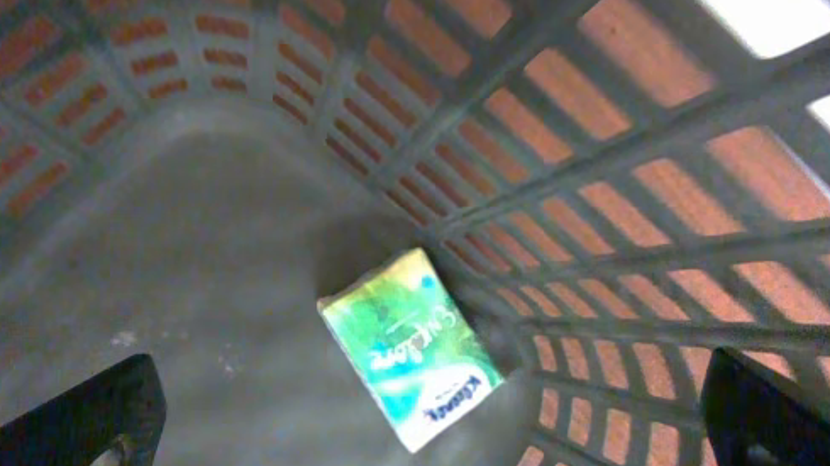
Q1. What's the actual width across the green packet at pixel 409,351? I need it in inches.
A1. About 2.1 inches.

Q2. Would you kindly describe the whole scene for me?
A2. The camera is looking down into a dark grey plastic basket with slotted sides, and a reddish-orange surface shows through the gaps. A small green and white packet with printed lettering lies on the bottom, close to the slotted wall. Dark gripper fingers are partly visible at the left and right edges.

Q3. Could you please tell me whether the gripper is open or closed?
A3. The gripper appears to be open, with its two dark fingers far apart at the left and right edges.

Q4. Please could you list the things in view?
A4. A grey slotted basket, a green and white packet, and two dark gripper fingers.

